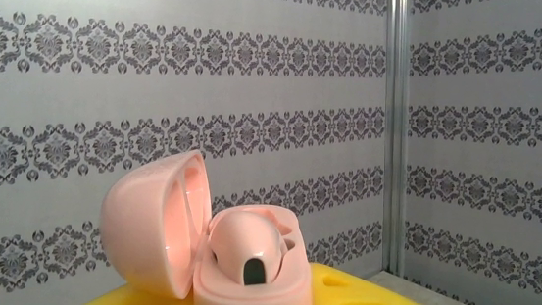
Operator: Turning the picture a quarter turn counterclockwise, is the case lid then below or above the pale pink earbud at pixel (247, 245)?
Robot: below
Operator: On which side should I place a label so it sits over the case lid, right or left?
Robot: left
